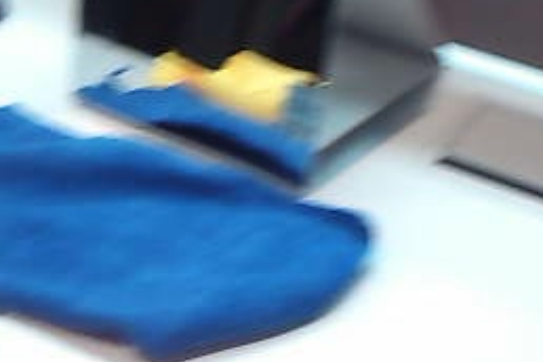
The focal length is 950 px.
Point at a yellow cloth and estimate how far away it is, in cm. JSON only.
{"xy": [251, 83], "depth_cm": 62.7}
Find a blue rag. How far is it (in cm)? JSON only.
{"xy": [163, 251], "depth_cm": 55.6}
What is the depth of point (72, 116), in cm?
67.5
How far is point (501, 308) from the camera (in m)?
0.55
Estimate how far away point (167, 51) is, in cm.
64.7
